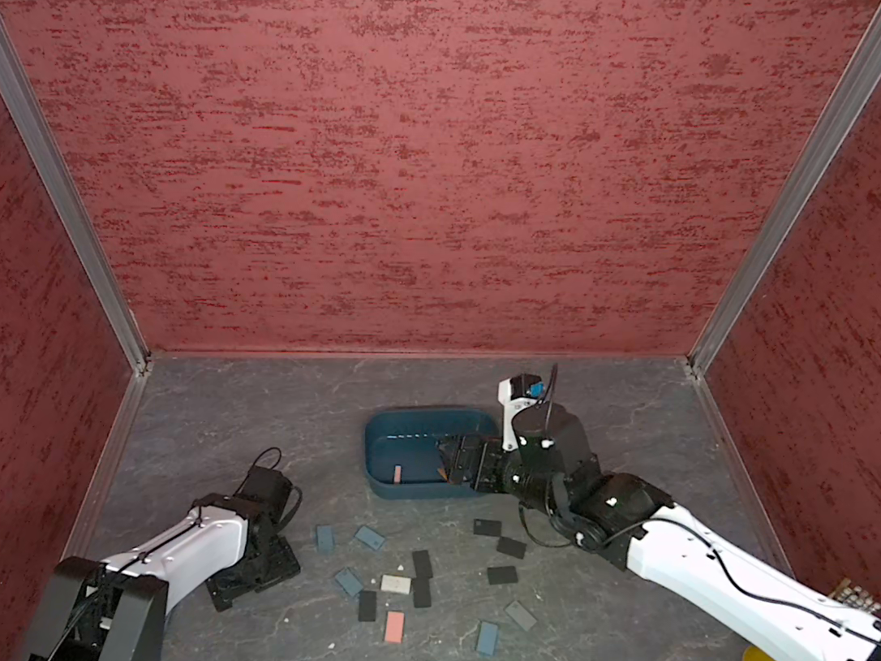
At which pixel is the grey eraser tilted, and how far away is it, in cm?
(514, 610), 89.1 cm
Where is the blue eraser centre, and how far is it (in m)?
(349, 583), 0.917 m
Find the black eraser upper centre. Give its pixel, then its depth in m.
(421, 559), 0.948 m
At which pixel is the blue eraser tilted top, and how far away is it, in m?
(368, 536), 0.969 m
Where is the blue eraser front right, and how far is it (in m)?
(488, 633), 0.866 m
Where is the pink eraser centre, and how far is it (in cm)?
(395, 620), 88.1 cm
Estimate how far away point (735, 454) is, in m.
1.15
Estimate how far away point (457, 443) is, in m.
0.70
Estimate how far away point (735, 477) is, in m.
1.08
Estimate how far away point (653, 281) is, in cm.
111.3
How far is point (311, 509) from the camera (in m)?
1.01
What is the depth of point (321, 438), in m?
1.10
